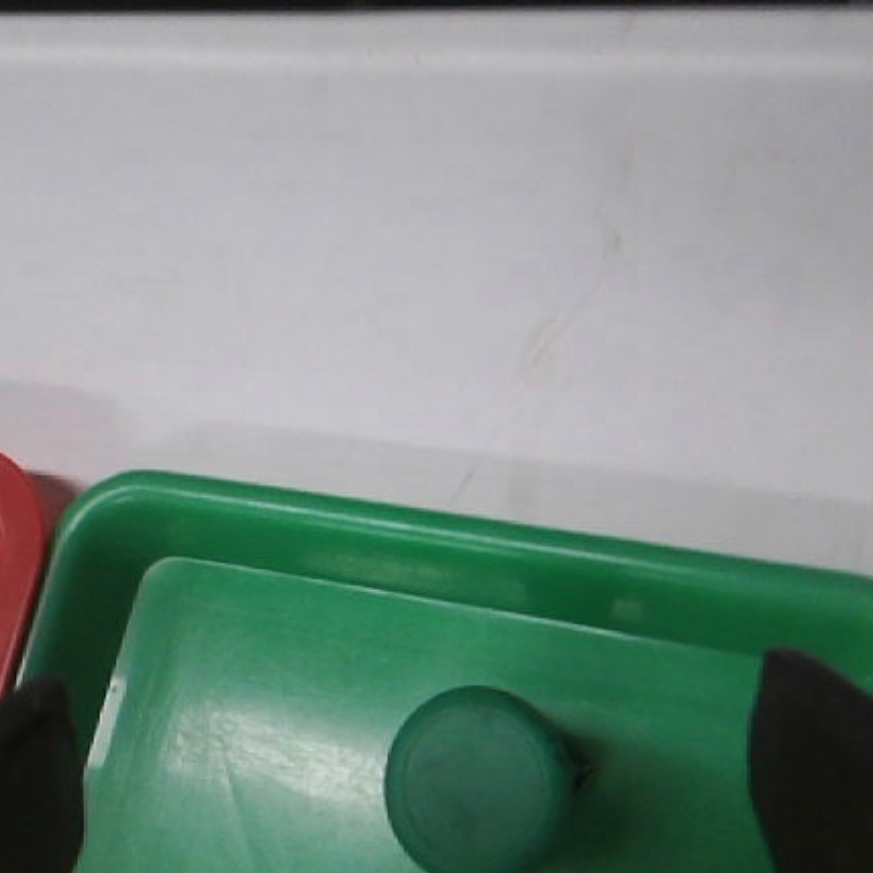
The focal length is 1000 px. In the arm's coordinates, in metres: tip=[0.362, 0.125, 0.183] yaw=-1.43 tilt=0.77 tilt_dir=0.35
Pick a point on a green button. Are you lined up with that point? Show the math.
Green button: pixel (480, 780)
Going straight down, the gripper lands at: (523, 798)
Gap right in the picture ~ -0.008 m
Gap up in the picture ~ 0.004 m
Picture right, in the arm's axes = (cos(yaw), sin(yaw)) = (cos(-1.43), sin(-1.43)) = (0.140, -0.990)
Picture up, in the arm's axes = (-sin(yaw), cos(yaw)) = (0.990, 0.140)
Move = gap right * picture right + gap up * picture up = -0.008 * (0.140, -0.990) + 0.004 * (0.990, 0.140) = (0.003, 0.008) m
Goal = tip + move = (0.362, 0.125) + (0.003, 0.008) = (0.365, 0.133) m
Length of the move = sqrt(0.003**2 + 0.008**2) = 0.009 m
Lined up (within 0.02 m)? 0.009 < 0.02, so yes
